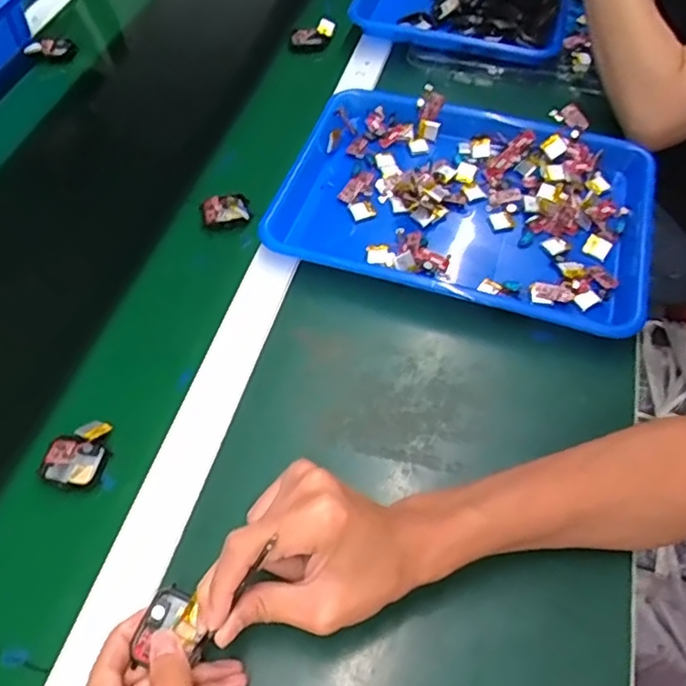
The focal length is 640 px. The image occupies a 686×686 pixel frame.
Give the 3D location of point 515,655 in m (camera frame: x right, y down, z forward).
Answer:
(0.104, 0.187, 0.383)

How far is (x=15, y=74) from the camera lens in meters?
0.75

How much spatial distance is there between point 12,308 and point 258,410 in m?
0.73

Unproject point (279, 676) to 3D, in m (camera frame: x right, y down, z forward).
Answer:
(-0.038, 0.201, 0.385)

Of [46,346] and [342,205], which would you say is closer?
[342,205]

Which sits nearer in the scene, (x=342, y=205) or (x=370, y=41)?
(x=342, y=205)

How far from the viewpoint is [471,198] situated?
614 mm

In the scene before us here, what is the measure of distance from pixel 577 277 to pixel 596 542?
0.23m

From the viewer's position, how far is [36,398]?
3.537ft

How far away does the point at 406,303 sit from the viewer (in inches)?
21.26

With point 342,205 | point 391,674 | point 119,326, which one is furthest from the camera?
point 342,205

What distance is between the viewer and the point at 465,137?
2.183 ft

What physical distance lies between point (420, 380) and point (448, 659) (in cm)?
20.4

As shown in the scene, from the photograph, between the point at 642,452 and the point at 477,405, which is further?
the point at 477,405

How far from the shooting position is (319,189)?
62.4 centimetres

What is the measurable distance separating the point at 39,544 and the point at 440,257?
38.7 cm

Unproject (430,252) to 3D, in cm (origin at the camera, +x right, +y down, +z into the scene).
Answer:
(7.8, -8.1, 57.1)

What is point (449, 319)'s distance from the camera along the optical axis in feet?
1.77

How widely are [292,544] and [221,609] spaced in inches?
2.05

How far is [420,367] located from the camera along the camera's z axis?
51.7cm

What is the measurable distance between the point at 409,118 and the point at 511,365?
30.2 centimetres

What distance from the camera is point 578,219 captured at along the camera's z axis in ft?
1.91

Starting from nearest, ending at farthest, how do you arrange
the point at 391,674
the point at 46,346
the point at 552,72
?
the point at 391,674
the point at 552,72
the point at 46,346
